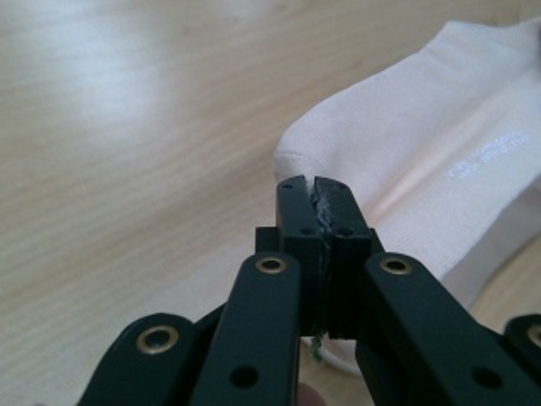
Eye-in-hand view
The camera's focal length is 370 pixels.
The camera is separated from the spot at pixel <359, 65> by 269 mm.
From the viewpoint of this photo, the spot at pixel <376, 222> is 127 mm away.
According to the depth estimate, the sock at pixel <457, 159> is 140 mm from the camera.
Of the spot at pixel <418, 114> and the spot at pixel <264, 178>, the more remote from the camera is the spot at pixel <264, 178>.
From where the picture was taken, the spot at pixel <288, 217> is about 90 mm away.
